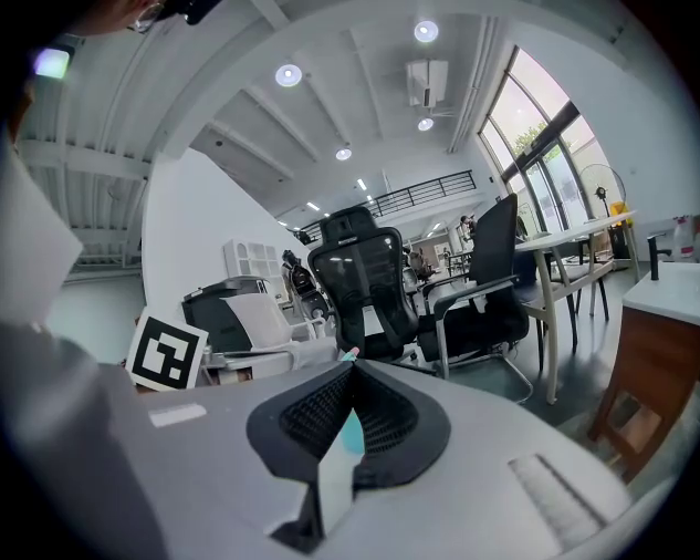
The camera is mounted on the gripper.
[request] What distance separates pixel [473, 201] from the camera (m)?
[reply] I'd say 4.20 meters.
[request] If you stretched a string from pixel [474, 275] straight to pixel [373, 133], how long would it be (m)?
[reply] Around 6.42 meters, point to point.
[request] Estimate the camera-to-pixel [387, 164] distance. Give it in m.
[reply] It's roughly 5.22 meters from the lens.
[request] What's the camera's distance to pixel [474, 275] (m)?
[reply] It's about 0.83 meters away.
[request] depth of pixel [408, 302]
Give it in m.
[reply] Roughly 0.98 meters.
